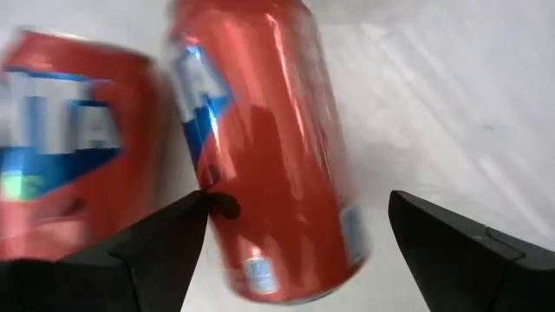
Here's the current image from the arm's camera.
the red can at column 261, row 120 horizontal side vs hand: left
